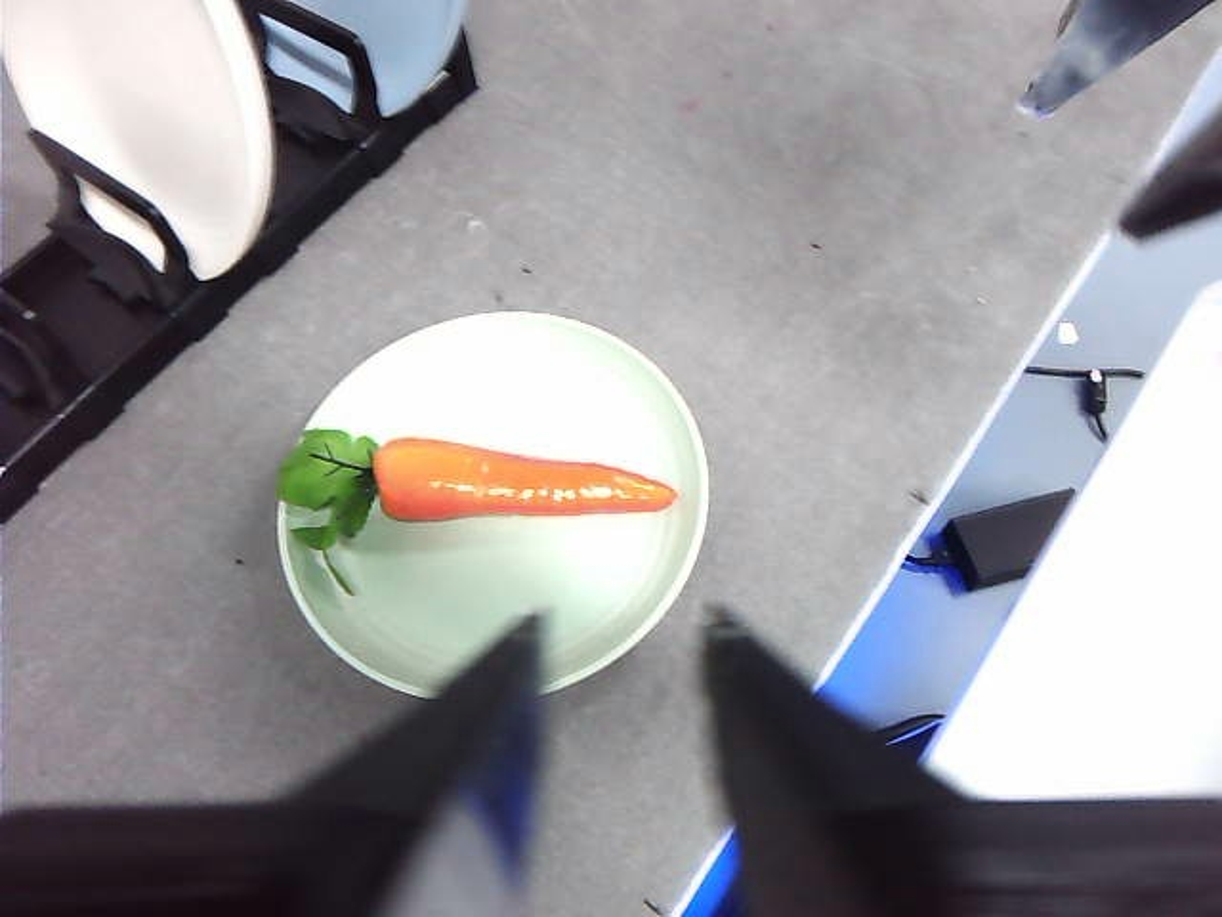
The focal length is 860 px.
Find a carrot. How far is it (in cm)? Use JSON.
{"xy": [430, 478], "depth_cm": 39.2}
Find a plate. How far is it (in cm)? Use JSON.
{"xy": [527, 383], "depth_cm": 43.7}
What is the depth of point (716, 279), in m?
0.480
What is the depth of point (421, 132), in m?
0.539
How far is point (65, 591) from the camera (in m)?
0.438
